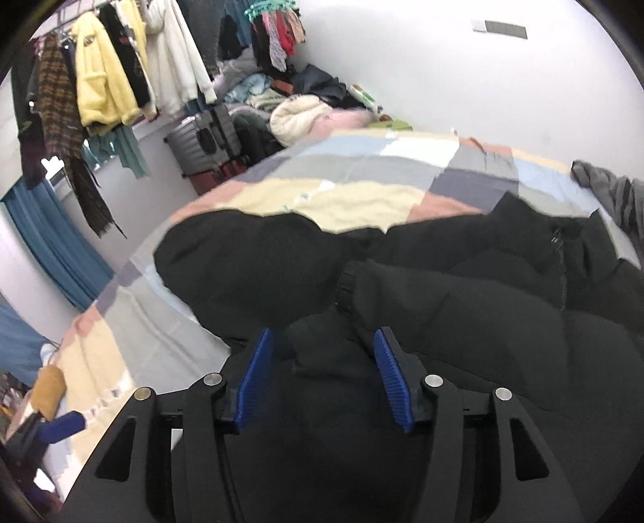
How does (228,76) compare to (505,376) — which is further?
(228,76)

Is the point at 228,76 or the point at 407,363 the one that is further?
the point at 228,76

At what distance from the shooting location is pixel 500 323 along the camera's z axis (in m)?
0.118

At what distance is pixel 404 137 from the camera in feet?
2.098

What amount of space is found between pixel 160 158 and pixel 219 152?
25.01 inches

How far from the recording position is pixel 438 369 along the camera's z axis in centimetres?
12.3

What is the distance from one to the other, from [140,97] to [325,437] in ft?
3.510

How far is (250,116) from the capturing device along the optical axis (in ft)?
4.630

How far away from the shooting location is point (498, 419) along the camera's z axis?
1.94 inches

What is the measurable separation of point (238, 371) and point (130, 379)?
343mm

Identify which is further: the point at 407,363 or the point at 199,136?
the point at 199,136

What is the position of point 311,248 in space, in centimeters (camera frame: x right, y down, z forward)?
(-0.8, -2.0, 25.2)

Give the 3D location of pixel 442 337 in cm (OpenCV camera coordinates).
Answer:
(7.5, 4.2, 13.2)

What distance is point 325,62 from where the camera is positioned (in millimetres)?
1346

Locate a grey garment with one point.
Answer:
(615, 197)

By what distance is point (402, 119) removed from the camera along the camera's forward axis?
140.9 cm

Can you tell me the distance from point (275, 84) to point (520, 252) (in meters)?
1.851

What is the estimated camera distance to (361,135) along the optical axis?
2.345ft
